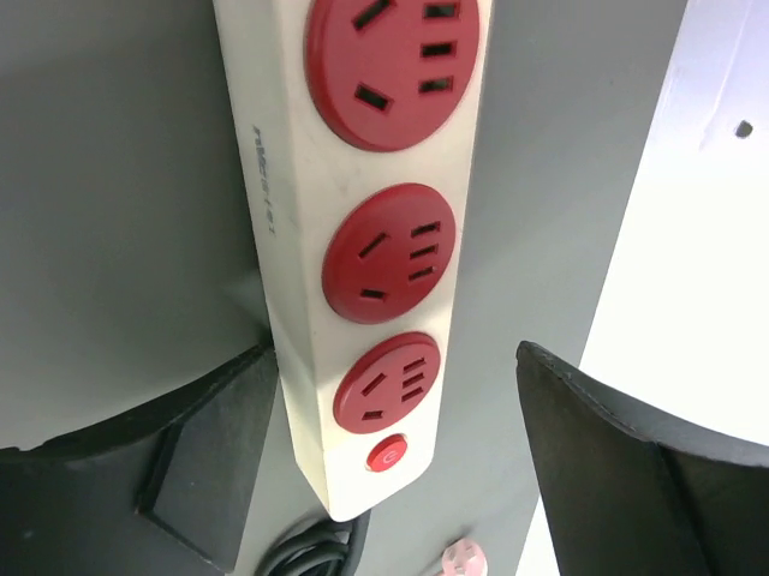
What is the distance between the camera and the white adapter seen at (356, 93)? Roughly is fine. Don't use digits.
Seventy-eight millimetres
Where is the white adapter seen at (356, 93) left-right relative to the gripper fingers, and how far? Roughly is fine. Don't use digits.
Left seven millimetres
